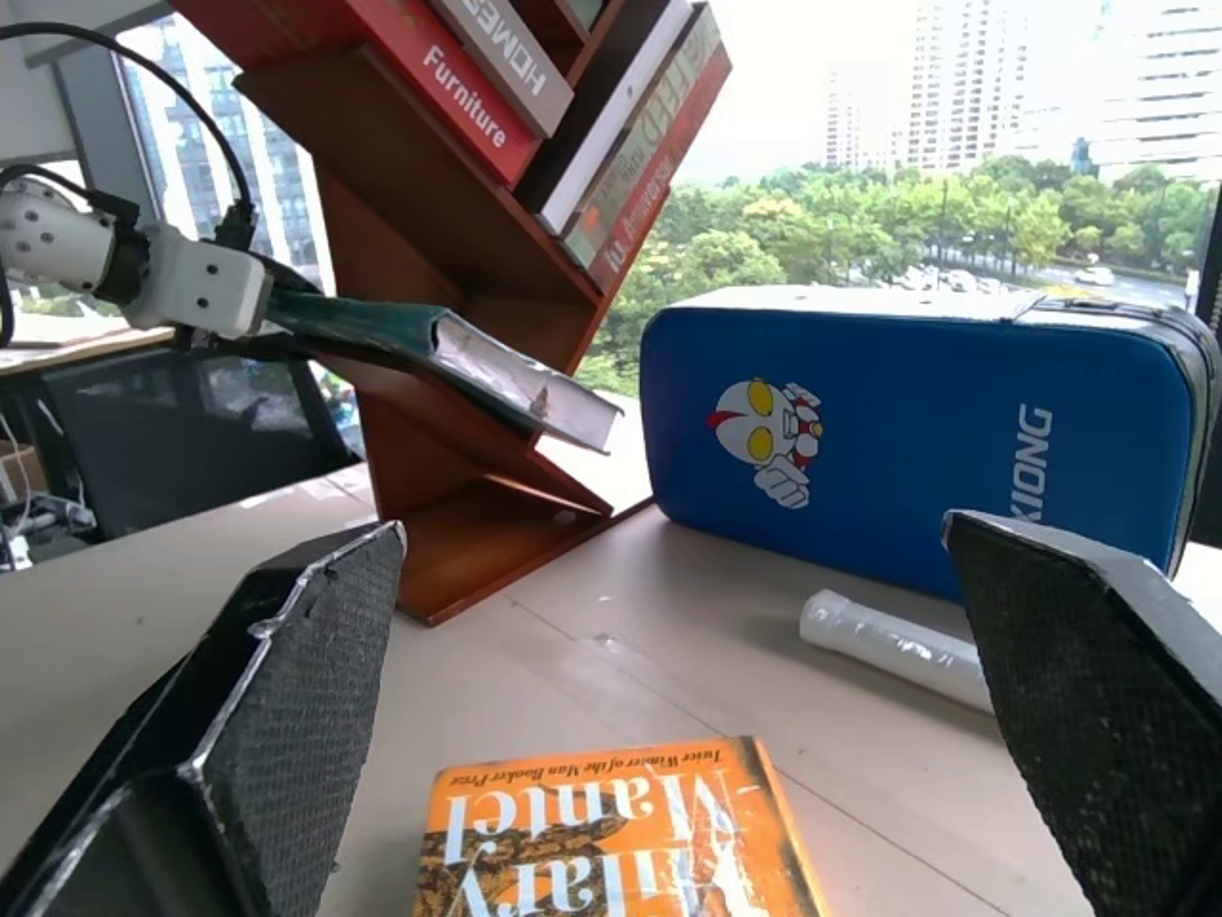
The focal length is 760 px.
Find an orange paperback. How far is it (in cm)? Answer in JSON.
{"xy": [669, 830], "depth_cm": 28.9}
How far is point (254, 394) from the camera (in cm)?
109.9
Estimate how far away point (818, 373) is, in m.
0.452
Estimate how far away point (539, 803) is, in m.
0.306
